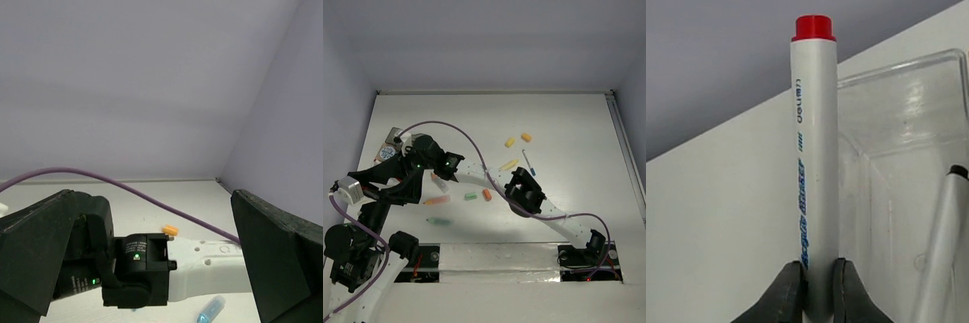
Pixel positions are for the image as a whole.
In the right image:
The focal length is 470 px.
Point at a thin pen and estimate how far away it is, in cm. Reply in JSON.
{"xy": [936, 261], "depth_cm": 23.7}
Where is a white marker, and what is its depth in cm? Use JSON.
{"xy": [813, 148], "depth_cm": 13.0}
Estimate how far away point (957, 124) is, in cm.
26.1
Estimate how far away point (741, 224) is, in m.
0.310
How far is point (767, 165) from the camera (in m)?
0.321
